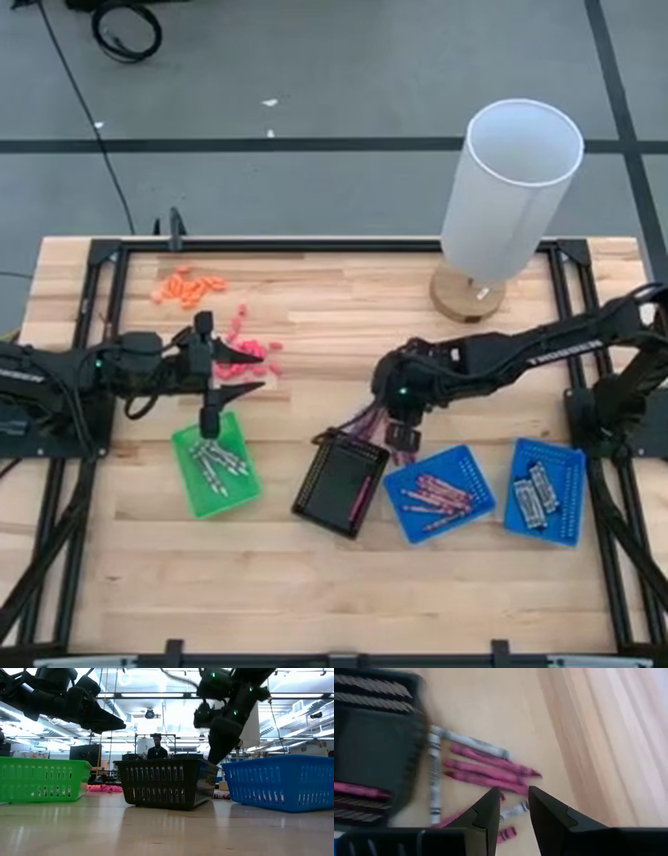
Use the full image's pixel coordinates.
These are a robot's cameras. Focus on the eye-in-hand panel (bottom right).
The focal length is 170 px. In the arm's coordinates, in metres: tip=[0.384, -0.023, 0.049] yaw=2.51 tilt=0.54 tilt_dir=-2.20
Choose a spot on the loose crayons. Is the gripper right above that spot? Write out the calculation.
Loose crayons: at (484, 768)
Spot straight below the gripper: (512, 792)
Gap right in the image ≈ -0.026 m
Gap up in the image ≈ 0.022 m
Image right, in the arm's axes = (cos(yaw), sin(yaw)) = (cos(2.51), sin(2.51)) = (-0.807, 0.590)
Image up, in the arm's axes = (-sin(yaw), cos(yaw)) = (-0.590, -0.807)
Move = gap right · image right + gap up · image up = -0.026 · (-0.807, 0.590) + 0.022 · (-0.590, -0.807) = (0.008, -0.033) m
New position = tip + move = (0.384, -0.023) + (0.008, -0.033) = (0.392, -0.056) m
Length of the move = √(0.008² + (-0.033)²) = 0.034 m
Lined up (within 0.02 m)? 0.034 ≥ 0.02, so no
